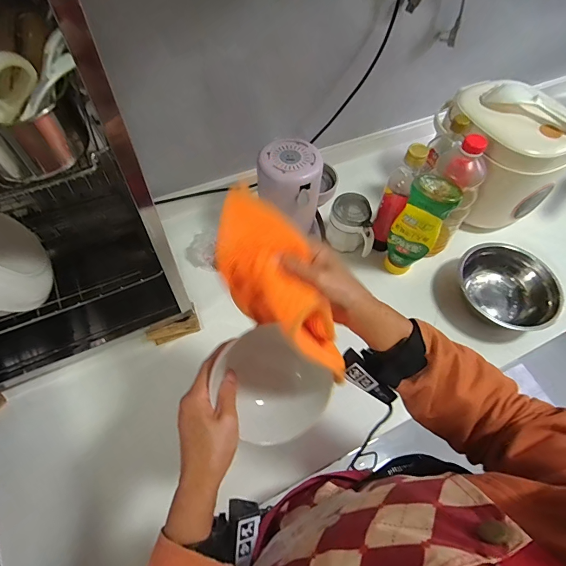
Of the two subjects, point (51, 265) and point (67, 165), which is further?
point (51, 265)

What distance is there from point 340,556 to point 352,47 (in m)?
0.84

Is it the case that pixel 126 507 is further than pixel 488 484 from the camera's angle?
Yes

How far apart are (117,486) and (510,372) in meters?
1.48

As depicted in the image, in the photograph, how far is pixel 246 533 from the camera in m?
0.34

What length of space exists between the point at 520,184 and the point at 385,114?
0.36 m

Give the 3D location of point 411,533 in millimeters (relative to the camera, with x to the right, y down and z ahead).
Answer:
(82, 160, 230)

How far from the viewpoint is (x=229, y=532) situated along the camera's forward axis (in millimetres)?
337

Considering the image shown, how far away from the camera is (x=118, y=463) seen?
0.55m

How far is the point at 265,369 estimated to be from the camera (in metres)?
0.43

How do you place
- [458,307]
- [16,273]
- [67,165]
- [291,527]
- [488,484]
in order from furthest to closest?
[458,307]
[16,273]
[67,165]
[291,527]
[488,484]

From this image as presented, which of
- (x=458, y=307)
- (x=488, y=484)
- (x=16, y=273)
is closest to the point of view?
(x=488, y=484)

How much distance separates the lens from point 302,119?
887 mm

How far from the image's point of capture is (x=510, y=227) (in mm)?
810

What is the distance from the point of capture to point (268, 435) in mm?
400

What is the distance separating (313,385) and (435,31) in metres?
0.80

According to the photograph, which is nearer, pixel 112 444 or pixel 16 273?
pixel 16 273

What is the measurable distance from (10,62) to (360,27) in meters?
0.63

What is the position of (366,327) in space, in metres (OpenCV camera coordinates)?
(0.086, 0.046, 0.373)

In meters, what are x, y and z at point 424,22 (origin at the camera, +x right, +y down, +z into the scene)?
(0.294, -0.541, 0.748)

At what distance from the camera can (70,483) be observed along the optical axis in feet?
1.79

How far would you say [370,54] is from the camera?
2.473ft

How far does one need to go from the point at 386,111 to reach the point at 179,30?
1.695 feet
